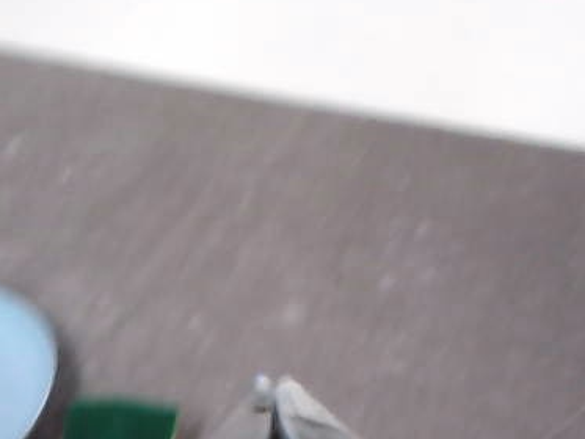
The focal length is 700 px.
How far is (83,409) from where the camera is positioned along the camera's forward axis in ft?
1.380

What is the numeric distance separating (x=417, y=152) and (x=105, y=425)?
463mm

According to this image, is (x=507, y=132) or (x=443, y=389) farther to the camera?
(x=507, y=132)

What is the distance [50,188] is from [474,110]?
450mm

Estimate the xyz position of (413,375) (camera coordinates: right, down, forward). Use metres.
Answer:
(0.086, 0.112, 0.502)

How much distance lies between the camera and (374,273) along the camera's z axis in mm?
591

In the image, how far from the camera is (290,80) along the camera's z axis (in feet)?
2.712

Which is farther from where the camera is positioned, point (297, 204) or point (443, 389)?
point (297, 204)

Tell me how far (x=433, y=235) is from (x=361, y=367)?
177 millimetres

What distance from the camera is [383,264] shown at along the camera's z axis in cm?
60.3

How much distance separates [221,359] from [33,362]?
0.425 feet

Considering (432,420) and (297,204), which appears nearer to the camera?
(432,420)

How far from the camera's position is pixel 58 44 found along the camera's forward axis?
89.0 cm

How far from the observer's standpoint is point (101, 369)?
1.623 ft

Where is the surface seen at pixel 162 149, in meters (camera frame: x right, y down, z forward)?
(-0.136, -0.073, 0.739)

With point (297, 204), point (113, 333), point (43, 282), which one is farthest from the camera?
point (297, 204)

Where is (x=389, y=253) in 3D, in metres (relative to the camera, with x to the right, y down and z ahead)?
(0.084, 0.029, 0.615)

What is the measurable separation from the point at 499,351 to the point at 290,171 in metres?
0.286

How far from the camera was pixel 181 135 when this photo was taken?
2.507 ft

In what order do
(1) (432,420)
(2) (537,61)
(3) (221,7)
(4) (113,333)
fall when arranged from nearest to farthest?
(1) (432,420)
(4) (113,333)
(2) (537,61)
(3) (221,7)

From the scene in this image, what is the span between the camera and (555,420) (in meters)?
0.473

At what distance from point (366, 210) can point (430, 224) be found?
60 mm

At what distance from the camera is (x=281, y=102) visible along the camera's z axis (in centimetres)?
83.3
